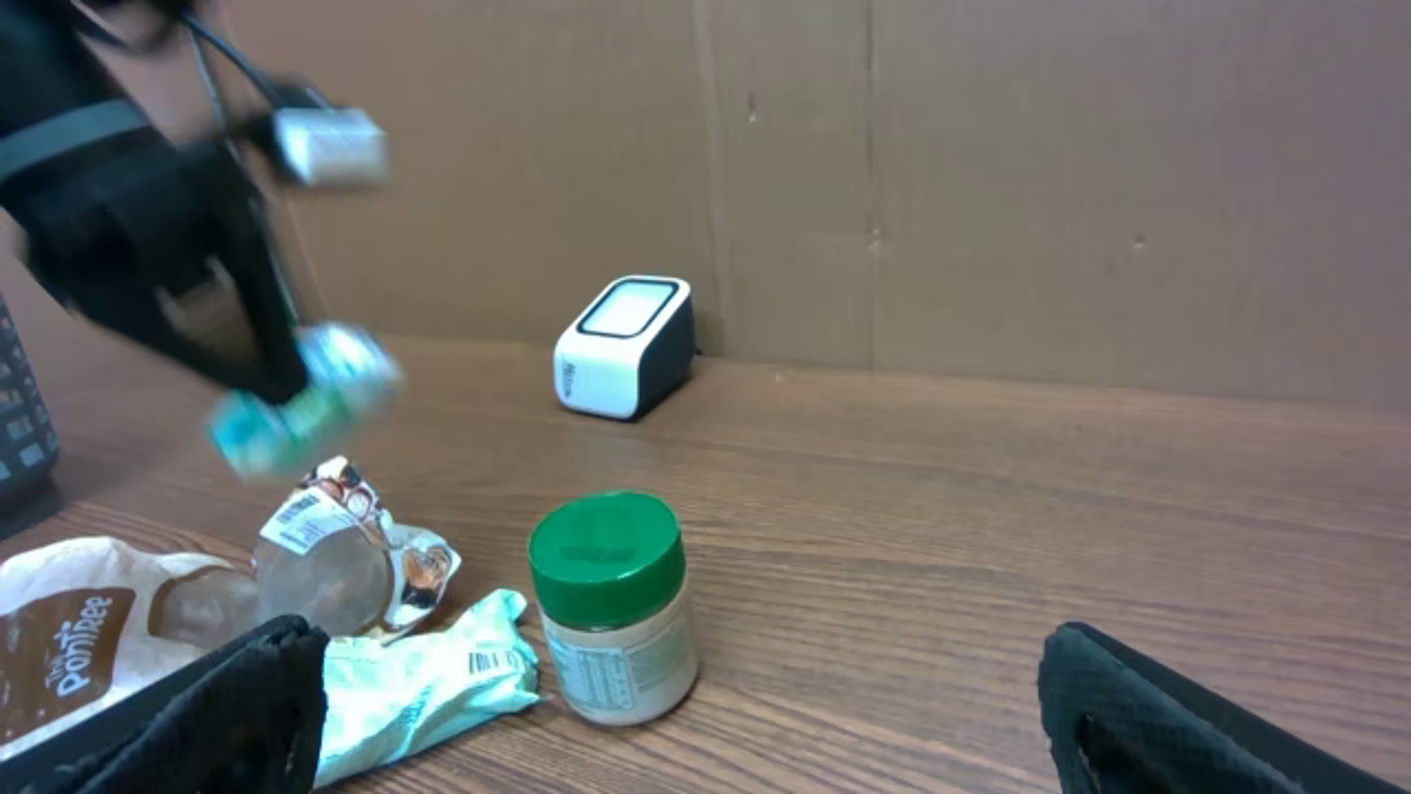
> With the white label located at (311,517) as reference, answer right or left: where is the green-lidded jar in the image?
right
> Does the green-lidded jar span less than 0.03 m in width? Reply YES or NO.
NO.
